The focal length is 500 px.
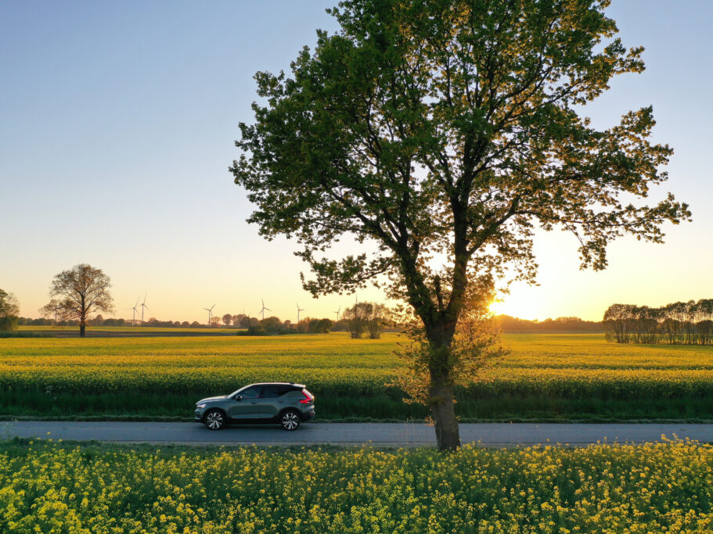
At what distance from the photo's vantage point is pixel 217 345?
67.9m

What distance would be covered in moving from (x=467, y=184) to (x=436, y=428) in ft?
21.2

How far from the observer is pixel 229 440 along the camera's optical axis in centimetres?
1674

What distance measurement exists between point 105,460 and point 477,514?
850 centimetres

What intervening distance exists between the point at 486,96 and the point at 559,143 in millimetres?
2324

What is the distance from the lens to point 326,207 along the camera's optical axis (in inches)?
514

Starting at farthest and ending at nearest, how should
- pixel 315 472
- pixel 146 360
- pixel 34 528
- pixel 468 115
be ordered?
1. pixel 146 360
2. pixel 468 115
3. pixel 315 472
4. pixel 34 528

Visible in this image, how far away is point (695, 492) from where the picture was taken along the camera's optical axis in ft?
27.8

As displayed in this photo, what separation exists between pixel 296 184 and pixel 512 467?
27.1ft

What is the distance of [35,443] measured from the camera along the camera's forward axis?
1447 centimetres

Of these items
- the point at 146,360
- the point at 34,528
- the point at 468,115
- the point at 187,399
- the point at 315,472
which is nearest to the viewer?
the point at 34,528

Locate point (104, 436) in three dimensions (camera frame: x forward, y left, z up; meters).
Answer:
(17.27, 8.84, -5.96)

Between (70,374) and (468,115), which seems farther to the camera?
(70,374)

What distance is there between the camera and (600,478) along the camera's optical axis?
9.46 m

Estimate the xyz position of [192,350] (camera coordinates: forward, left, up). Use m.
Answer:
(53.27, 17.71, -9.02)

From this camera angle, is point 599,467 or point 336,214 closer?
point 599,467

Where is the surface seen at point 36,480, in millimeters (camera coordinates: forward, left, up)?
(8007, 5223, -3486)

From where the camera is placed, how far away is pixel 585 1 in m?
12.0

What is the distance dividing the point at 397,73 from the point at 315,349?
45700 millimetres

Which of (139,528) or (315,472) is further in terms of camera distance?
(315,472)

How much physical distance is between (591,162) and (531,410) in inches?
555

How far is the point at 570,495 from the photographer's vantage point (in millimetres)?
8379

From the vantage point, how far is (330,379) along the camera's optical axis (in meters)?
24.7
